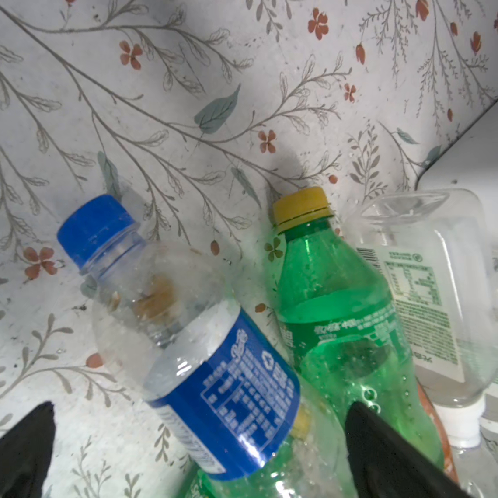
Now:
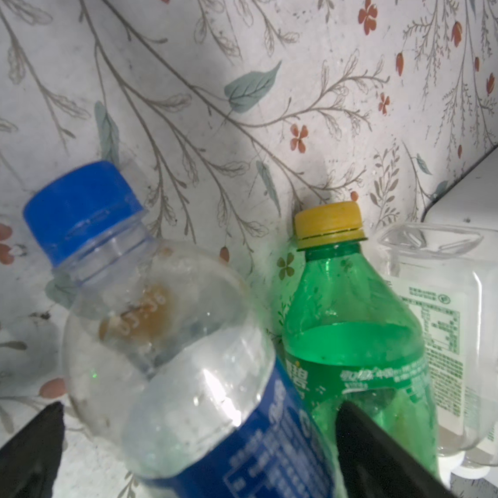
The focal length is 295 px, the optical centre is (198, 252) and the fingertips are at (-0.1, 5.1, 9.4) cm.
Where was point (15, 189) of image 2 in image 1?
[52, 223]
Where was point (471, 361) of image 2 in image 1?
[453, 310]
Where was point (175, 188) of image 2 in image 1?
[165, 202]
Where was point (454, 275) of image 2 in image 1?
[421, 235]
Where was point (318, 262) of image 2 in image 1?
[298, 242]
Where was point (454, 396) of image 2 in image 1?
[449, 346]
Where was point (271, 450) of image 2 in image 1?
[234, 375]
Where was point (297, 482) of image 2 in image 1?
[259, 398]
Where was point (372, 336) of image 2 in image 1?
[339, 294]
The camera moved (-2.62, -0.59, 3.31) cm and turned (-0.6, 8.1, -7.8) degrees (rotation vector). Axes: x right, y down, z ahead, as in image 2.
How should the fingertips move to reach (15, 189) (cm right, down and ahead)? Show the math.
Match in image 1: (52, 223)
Lens distortion: small
Corrected for the turn = (52, 223) rotated by (0.6, -8.1, 7.8) degrees = (2, 193)
Parallax in x = 2 − 15 = -13 px
Pixels from centre = 2 − 198 = -196 px
Depth = (focal length × move right − pixels from centre × move ahead) / parallax = (295 × (-2.62) − (-196) × 3.31) / (-13) = (-772.9 − (-648.76)) / (-13) = -124.14 / (-13) = 9.5 cm
Right of the camera = (x − centre x) × depth / focal length = (15 − 198) × 9.5 / 295 = -5.9 cm
Down from the camera = (y − centre y) × depth / focal length = (189 − 252) × 9.5 / 295 = -2.0 cm
From the fingertips = (right, down, depth) − fingertips = (-5.9, -2.0, 9.5) − (-0.1, 5.1, 9.4) = (-5.8, -7.1, 0.1) cm
Between the fingers? no
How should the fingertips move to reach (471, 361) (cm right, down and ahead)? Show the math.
Match in image 1: (453, 310)
Lens distortion: small
Corrected for the turn = (453, 310) rotated by (0.6, -8.1, 7.8) degrees = (379, 329)
Parallax in x = 379 − 471 = -92 px
Pixels from centre = 379 − 198 = 181 px
Depth = (focal length × move right − pixels from centre × move ahead) / parallax = (295 × (-2.62) − 181 × 3.31) / (-92) = (-772.9 − 599.11) / (-92) = -1372.01 / (-92) = 14.9 cm
Right of the camera ≈ 13.8 cm
Down from the camera ≈ 5.1 cm
From the fingertips = (right, down, depth) − fingertips = (13.8, 5.1, 14.9) − (-0.1, 5.1, 9.4) = (13.9, 0.0, 5.5) cm
Between the fingers? no
